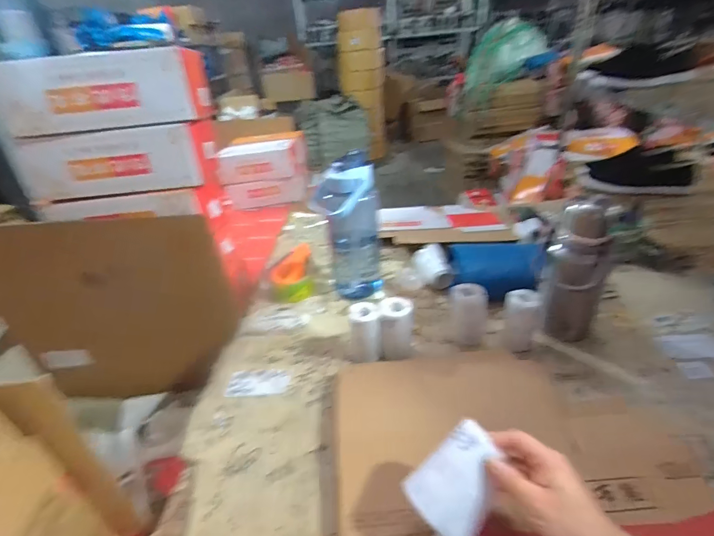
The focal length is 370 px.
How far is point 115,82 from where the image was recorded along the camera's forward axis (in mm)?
587

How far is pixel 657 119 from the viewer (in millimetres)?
2039

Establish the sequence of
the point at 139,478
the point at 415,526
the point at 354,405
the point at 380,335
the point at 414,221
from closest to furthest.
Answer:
the point at 415,526 → the point at 354,405 → the point at 380,335 → the point at 139,478 → the point at 414,221

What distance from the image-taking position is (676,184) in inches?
42.56

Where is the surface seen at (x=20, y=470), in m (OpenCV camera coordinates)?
(-0.316, 0.190, 0.348)

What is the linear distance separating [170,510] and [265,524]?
0.412 ft

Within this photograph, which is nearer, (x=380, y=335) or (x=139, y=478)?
(x=380, y=335)

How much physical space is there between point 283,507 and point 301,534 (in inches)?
1.58

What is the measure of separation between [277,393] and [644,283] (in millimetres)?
880

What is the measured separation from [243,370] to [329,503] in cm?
27.3

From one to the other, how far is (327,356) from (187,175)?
1.383ft

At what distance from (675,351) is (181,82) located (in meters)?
0.973

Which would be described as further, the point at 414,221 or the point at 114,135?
the point at 414,221

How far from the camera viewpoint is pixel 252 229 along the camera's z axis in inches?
51.62

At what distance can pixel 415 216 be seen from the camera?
3.874ft

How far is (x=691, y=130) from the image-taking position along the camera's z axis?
1888mm

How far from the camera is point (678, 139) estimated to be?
196.7 centimetres

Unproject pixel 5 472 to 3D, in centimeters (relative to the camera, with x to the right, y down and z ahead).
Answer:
(-31.6, 18.4, 33.3)

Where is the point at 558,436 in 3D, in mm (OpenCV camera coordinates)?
(261, 217, 479)

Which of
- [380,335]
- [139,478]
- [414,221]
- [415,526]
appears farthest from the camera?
[414,221]

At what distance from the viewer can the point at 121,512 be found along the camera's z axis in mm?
494

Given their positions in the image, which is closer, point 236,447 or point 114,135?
point 236,447

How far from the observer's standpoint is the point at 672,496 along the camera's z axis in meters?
0.422
